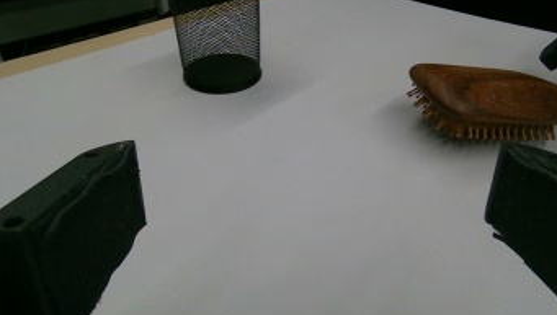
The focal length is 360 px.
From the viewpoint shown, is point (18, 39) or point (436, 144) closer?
point (436, 144)

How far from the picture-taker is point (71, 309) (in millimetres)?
67

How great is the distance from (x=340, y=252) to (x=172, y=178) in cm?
13.2

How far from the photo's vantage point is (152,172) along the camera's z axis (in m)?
0.268

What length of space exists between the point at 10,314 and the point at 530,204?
4.01 inches

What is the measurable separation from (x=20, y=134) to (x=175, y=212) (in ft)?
0.562

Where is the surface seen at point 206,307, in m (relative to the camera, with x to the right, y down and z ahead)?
(-0.037, 0.079, 0.188)

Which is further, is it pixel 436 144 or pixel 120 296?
pixel 436 144

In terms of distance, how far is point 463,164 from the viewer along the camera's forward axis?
0.275 meters

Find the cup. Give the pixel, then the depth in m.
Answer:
(214,26), 0.312 m

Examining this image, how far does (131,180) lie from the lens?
8.8 cm

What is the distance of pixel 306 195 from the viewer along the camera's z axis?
249mm

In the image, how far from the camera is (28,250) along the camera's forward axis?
5.8 cm

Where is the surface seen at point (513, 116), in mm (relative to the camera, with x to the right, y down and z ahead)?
(180, -31, 262)

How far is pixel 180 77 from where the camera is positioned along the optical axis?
38.2cm

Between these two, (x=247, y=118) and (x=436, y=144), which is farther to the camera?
(x=247, y=118)

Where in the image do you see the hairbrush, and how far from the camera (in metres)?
(494,97), 0.265 metres

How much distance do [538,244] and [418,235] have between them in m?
0.156

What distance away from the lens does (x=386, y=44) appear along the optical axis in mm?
452
